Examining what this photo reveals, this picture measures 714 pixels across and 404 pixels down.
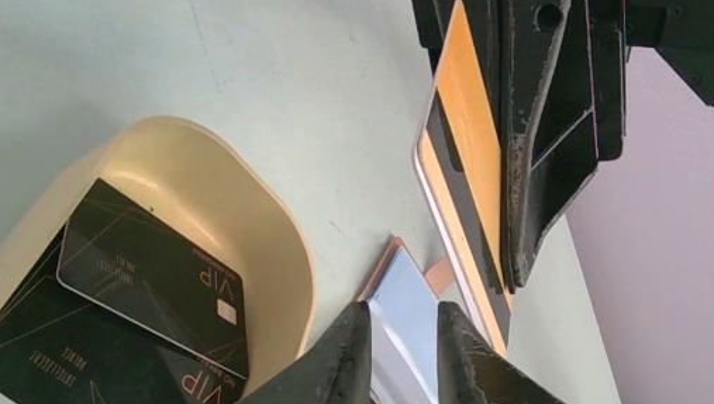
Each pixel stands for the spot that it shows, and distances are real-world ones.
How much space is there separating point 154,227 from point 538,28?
15.6 cm

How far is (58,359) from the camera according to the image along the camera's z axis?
0.181 m

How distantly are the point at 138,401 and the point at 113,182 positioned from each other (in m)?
0.082

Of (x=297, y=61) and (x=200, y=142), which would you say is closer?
(x=200, y=142)

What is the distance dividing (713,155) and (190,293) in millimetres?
793

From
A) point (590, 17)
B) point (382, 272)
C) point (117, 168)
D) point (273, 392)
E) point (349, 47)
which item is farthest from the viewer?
point (349, 47)

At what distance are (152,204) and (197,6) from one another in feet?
0.433

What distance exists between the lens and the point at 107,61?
0.877ft

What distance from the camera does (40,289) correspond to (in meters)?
0.185

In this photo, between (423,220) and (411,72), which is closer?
(423,220)

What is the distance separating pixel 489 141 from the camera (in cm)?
16.3

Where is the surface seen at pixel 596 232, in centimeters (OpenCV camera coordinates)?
(35.9, 4.6, 87.5)

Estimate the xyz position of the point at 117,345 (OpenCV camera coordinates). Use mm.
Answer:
(-76, 46, 198)

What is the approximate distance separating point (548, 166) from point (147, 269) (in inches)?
5.73

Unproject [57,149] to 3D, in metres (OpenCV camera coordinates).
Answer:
(-0.109, -0.019, 0.233)

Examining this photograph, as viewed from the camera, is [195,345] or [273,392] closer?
[273,392]

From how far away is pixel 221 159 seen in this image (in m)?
0.243

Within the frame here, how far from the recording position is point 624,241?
851 millimetres

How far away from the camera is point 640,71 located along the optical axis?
86.4 cm

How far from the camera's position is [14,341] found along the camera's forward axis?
174 mm

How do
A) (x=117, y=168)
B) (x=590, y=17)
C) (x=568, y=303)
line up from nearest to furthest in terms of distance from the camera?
(x=590, y=17) → (x=117, y=168) → (x=568, y=303)

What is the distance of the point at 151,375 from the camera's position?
8.03 inches

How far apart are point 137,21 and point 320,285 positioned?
156 millimetres
